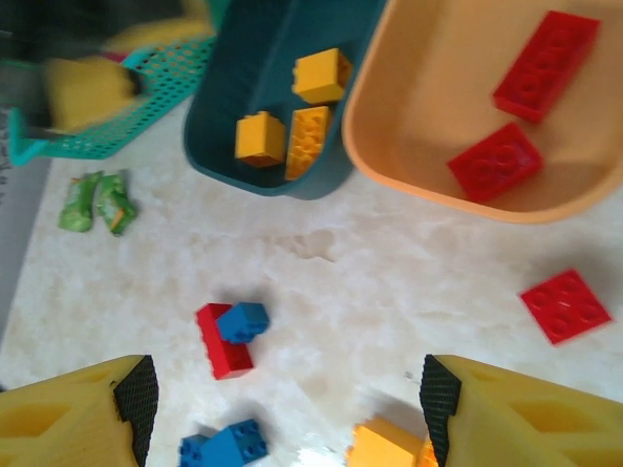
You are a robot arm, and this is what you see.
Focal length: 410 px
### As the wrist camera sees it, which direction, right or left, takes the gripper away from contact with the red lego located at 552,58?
Left

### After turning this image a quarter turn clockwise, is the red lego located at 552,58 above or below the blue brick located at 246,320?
Below

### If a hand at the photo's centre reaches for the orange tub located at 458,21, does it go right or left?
Right

